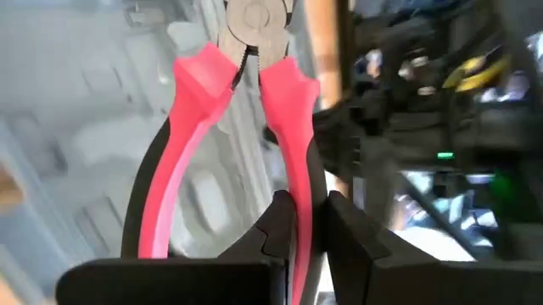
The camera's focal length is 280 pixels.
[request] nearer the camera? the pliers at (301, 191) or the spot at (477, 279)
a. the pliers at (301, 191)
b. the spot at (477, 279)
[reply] b
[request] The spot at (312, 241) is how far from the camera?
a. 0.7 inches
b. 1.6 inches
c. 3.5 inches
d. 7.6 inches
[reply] c
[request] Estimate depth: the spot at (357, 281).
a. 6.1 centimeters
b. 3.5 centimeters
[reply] a
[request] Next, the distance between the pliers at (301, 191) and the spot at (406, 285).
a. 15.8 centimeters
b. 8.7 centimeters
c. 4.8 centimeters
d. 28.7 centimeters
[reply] c
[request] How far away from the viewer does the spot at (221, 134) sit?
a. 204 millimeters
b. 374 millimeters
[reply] a
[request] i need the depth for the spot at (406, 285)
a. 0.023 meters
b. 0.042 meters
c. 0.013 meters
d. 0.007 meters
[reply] b
